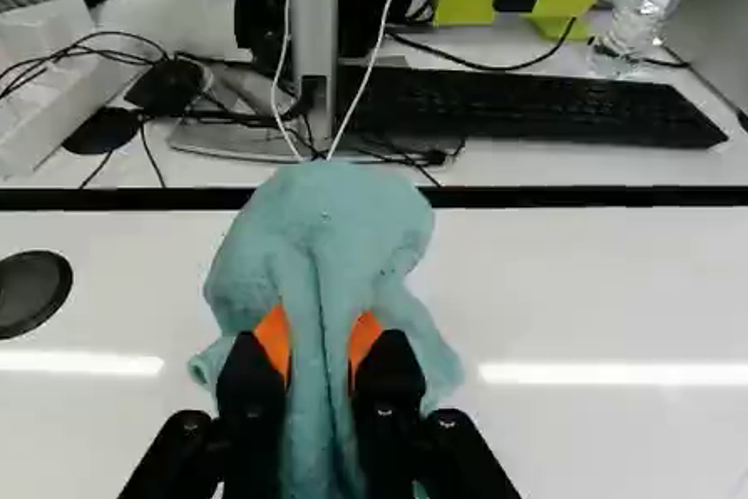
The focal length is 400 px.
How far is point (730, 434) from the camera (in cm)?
28.2
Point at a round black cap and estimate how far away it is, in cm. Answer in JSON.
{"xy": [15, 297], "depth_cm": 34.4}
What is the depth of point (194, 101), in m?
0.486
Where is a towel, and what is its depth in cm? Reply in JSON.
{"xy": [328, 243], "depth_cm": 14.4}
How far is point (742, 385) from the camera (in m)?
0.303
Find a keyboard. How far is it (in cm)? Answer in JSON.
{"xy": [531, 106], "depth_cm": 45.8}
